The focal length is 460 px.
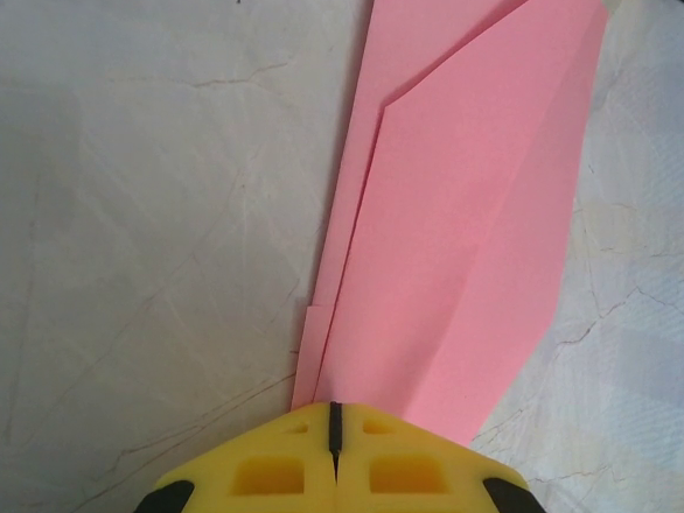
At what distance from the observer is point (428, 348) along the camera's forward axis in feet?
0.37

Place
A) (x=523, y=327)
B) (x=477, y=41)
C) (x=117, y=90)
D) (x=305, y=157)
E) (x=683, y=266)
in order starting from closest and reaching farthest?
(x=117, y=90)
(x=305, y=157)
(x=477, y=41)
(x=523, y=327)
(x=683, y=266)

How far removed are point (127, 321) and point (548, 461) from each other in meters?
0.16

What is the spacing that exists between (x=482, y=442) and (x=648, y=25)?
15.4 centimetres

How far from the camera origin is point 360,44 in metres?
0.08

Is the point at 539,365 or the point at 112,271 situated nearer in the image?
the point at 112,271

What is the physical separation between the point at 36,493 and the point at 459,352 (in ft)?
0.31

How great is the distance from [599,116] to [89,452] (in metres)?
0.17

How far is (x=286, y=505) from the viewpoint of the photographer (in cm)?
5.7

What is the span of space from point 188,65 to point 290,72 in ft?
0.06

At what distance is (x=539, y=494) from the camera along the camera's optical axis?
0.17 meters

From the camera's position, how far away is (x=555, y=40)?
0.417 ft

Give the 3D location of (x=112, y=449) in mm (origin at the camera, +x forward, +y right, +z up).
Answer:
(68, -35, -29)

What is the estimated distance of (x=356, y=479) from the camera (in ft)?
0.20

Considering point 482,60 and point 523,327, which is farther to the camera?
point 523,327

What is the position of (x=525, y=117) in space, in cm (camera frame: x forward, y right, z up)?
(12.4, 5.0, 3.8)

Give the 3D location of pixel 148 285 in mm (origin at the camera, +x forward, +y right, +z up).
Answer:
(67, -29, -4)

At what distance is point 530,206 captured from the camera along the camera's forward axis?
0.437ft

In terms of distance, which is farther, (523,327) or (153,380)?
(523,327)

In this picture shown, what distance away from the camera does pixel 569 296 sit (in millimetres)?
158

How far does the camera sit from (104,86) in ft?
0.19

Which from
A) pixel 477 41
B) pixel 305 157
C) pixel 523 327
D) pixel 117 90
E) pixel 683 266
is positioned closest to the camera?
pixel 117 90

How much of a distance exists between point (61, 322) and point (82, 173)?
0.067ft
